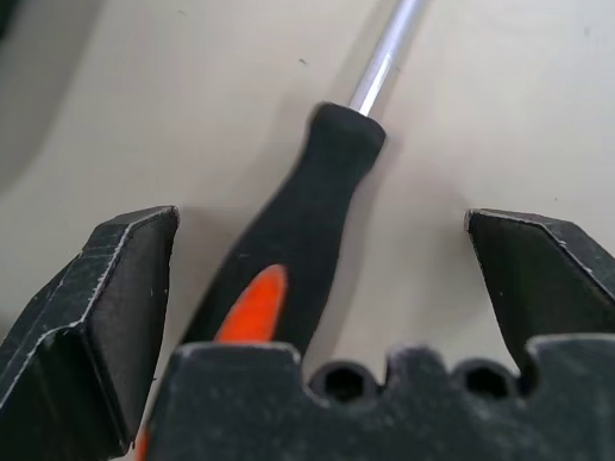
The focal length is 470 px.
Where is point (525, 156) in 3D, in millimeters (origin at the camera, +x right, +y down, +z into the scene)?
(51, -17, 110)

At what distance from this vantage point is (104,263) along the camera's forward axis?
66 millimetres

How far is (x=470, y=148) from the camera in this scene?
4.33 inches

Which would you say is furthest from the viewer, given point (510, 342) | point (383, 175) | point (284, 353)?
point (383, 175)

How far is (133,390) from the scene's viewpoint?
0.071m

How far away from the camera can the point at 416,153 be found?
110 mm

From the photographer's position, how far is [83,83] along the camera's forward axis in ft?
0.358

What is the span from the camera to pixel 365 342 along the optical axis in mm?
102

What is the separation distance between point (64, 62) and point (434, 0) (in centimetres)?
9.2

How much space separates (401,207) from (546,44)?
56 mm

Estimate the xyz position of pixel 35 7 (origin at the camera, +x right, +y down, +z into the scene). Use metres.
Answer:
(-0.069, -0.056, 0.113)

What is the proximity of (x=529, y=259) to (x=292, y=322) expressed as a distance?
0.044 m

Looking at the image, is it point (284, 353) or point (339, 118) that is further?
point (339, 118)

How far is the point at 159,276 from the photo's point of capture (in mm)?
88

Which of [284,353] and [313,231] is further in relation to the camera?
[313,231]

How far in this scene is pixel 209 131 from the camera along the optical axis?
108 mm
